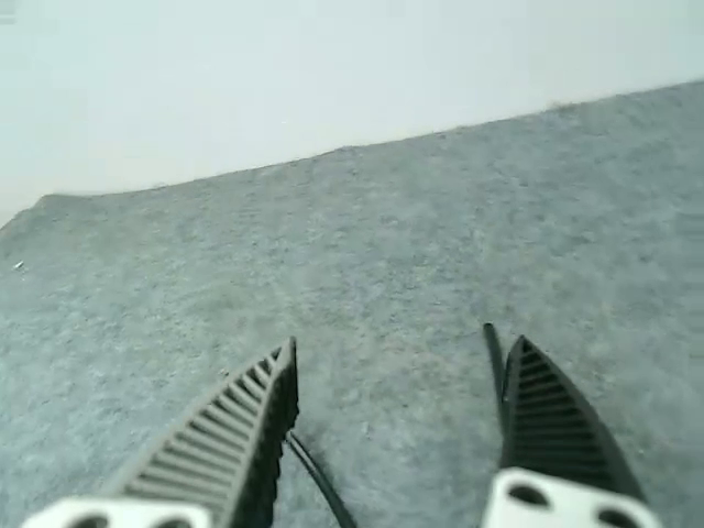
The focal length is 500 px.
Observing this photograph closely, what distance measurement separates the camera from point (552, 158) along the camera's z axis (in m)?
0.37

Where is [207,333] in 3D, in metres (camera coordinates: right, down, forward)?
(-0.091, 0.045, 0.318)

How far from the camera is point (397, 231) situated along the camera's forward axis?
1.149ft

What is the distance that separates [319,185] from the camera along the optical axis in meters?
0.43

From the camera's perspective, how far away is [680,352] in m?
0.23

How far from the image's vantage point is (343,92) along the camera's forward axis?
43.5cm

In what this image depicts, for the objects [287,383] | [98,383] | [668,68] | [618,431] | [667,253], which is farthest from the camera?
[668,68]

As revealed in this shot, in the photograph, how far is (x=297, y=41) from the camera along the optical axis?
0.41 meters

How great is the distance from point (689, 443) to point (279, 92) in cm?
38.3

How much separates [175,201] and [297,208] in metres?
0.14

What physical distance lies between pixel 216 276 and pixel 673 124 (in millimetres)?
352

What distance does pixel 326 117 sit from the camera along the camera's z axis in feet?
1.48

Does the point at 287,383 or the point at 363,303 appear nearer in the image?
the point at 287,383

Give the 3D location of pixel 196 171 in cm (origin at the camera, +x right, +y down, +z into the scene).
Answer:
(-15.2, -9.2, 49.3)

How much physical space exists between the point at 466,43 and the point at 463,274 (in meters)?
0.21

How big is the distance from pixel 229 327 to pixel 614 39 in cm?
36.6

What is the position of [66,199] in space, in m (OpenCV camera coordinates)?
(-0.299, -0.068, 0.527)

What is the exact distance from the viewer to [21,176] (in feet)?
1.68

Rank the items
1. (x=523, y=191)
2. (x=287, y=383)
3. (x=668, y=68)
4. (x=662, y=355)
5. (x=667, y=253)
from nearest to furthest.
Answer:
(x=287, y=383) < (x=662, y=355) < (x=667, y=253) < (x=523, y=191) < (x=668, y=68)

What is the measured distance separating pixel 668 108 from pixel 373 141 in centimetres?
23.6

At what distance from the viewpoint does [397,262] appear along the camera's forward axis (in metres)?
0.32

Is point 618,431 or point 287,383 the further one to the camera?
point 618,431

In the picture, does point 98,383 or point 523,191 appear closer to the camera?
point 98,383
